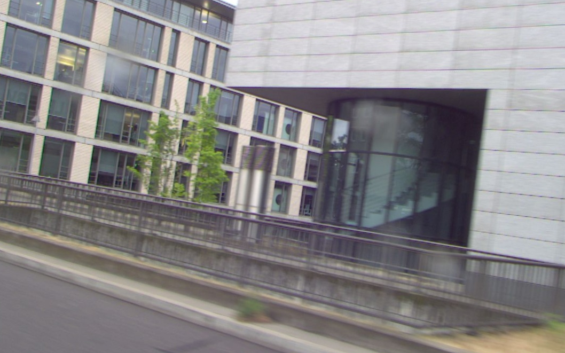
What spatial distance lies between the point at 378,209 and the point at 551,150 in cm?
599

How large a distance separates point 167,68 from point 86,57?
687cm

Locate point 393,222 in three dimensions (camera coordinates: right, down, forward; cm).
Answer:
(365, 145, 1731)

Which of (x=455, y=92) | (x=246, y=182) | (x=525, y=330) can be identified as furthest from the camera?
(x=246, y=182)

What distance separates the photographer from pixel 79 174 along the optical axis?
41.6 m

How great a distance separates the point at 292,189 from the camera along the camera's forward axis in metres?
55.2

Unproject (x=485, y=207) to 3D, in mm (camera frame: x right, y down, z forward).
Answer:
(5142, 762, 13404)

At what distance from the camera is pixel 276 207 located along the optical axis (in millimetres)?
55514

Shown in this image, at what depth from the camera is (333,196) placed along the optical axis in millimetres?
17066

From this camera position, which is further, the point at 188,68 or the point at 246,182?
the point at 188,68

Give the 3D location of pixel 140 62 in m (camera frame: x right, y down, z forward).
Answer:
(-11.93, -9.20, 44.44)

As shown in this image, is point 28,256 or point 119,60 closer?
point 28,256

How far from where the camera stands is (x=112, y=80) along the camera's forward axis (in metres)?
43.8

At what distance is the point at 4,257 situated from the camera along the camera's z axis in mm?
7549

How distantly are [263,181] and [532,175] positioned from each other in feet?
37.0

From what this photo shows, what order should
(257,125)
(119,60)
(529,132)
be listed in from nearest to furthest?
(529,132), (119,60), (257,125)

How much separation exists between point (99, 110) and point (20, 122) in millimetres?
8765

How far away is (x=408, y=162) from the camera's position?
1744 cm

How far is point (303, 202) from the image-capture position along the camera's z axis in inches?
2235

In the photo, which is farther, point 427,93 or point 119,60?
point 119,60

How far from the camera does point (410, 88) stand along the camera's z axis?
1478 cm

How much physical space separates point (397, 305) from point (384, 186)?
24.9 feet

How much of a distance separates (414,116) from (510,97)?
4376mm
